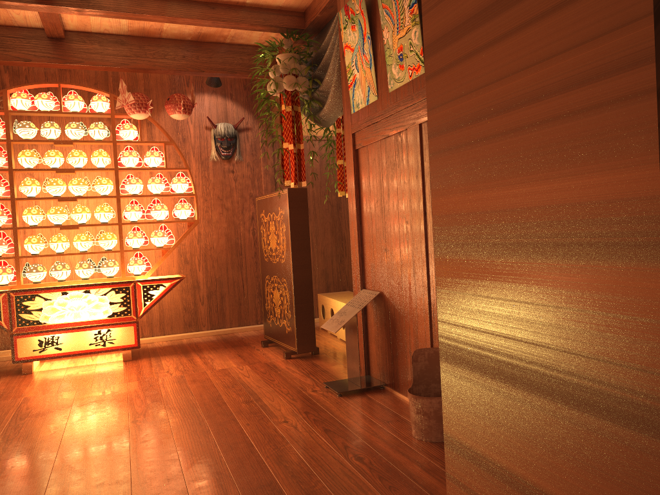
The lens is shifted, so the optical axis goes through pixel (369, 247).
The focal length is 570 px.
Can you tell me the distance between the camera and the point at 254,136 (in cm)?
565

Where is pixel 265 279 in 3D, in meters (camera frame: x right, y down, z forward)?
(-0.86, 0.26, 4.69)

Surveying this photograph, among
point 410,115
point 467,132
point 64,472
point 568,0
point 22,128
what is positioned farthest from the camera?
point 22,128

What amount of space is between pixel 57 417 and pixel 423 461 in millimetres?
2072

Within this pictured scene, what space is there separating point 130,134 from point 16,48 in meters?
0.95

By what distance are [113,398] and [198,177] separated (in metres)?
2.59

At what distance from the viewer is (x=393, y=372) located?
3180 millimetres

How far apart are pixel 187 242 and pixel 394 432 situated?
3.50 m

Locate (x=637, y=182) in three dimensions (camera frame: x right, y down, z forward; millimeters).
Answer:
(111, -27, 236)

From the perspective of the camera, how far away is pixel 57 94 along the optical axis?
4966 millimetres

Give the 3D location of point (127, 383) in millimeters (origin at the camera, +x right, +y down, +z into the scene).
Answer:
(-1594, 891, 3742)

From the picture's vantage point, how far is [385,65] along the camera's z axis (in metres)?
2.98

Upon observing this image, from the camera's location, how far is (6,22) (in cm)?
406

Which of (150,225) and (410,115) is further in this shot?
(150,225)

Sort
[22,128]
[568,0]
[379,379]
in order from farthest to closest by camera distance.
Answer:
[22,128] → [379,379] → [568,0]

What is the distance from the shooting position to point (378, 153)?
3180mm

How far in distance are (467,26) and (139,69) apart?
4747 mm

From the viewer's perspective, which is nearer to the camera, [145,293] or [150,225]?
[145,293]

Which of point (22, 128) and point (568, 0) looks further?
point (22, 128)

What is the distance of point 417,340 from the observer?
2.89m

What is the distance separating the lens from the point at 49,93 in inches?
177

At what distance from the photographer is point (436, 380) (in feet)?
8.62

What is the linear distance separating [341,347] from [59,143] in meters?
2.71
